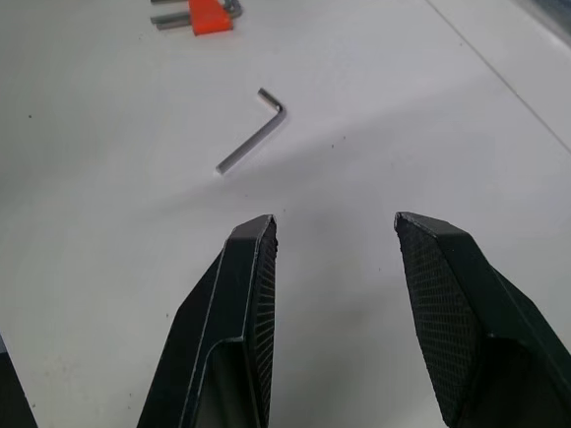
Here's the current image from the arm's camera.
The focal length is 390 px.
i need the depth for point <556, 149>

About 12.9 inches.

I want to know how far point <89, 398> is from the camera.

It's 7.7 inches away.

So how far away from us is point <433, 341> in this picture?

I'd estimate 3.1 inches.

Quick one: depth of point <459, 231>?

Estimated at 3.1 inches.

Between point <222, 16> and point <459, 231>, how far is it?

Looks like 11.1 inches.

